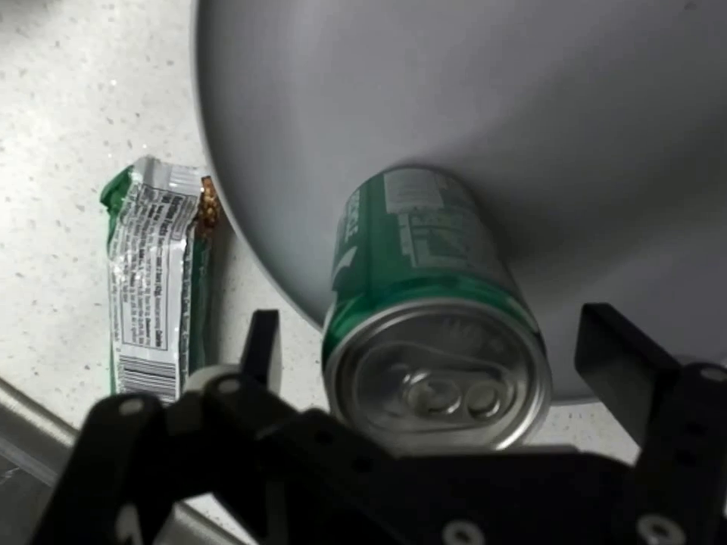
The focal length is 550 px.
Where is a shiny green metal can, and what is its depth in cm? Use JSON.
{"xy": [436, 369], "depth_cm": 13.0}
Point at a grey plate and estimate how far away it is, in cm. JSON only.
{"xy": [611, 110], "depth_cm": 20.2}
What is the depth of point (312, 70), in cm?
20.3
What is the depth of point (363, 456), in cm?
8.4
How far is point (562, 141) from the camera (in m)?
0.208
